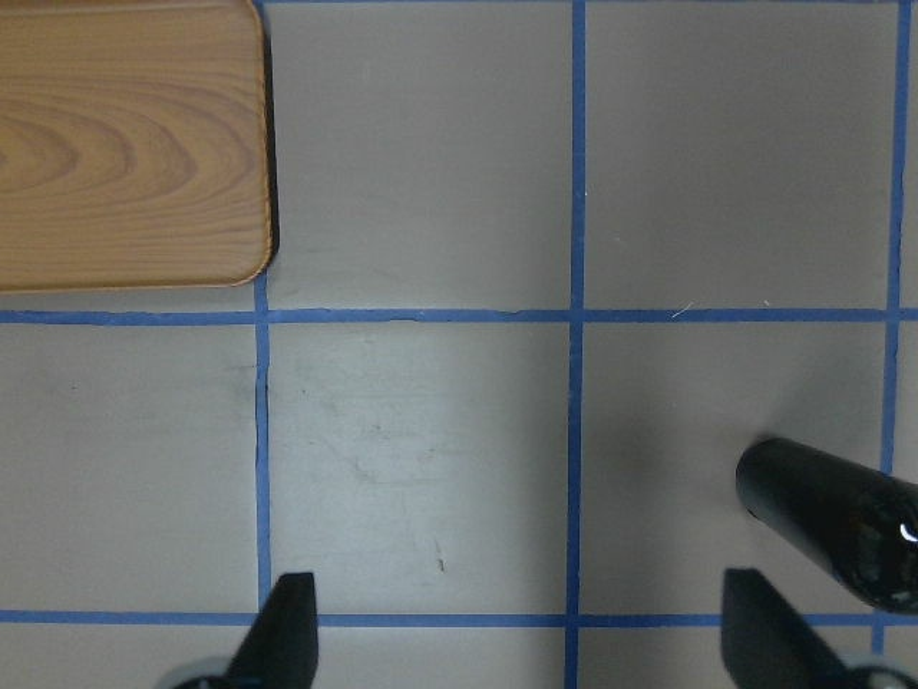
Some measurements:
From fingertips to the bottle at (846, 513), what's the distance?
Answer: Around 0.297 m to the bottle at (846, 513).
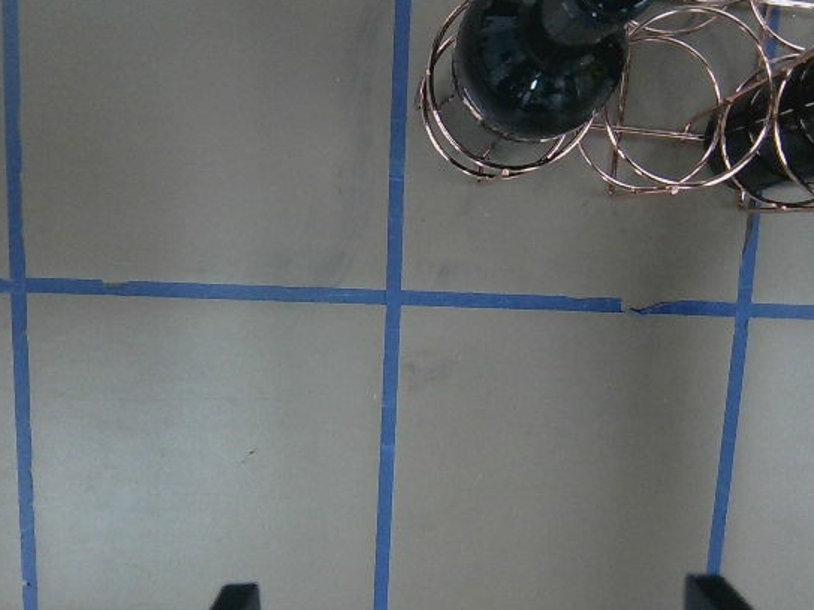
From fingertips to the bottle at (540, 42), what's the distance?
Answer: Around 0.198 m to the bottle at (540, 42).
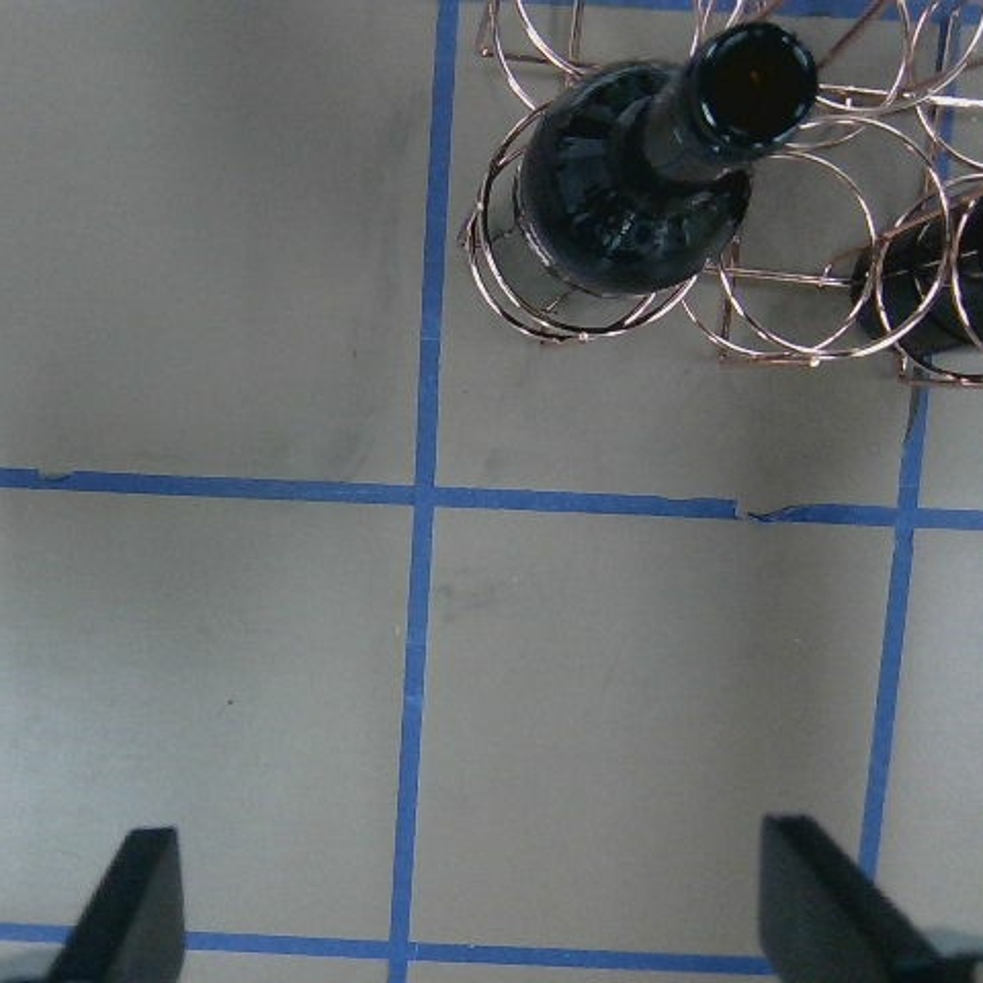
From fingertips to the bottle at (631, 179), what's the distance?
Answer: Around 0.191 m to the bottle at (631, 179).
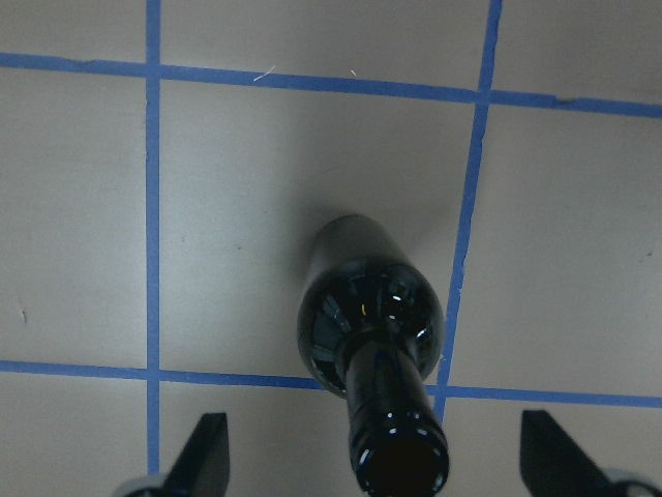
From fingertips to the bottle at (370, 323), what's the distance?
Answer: Around 0.051 m to the bottle at (370, 323).
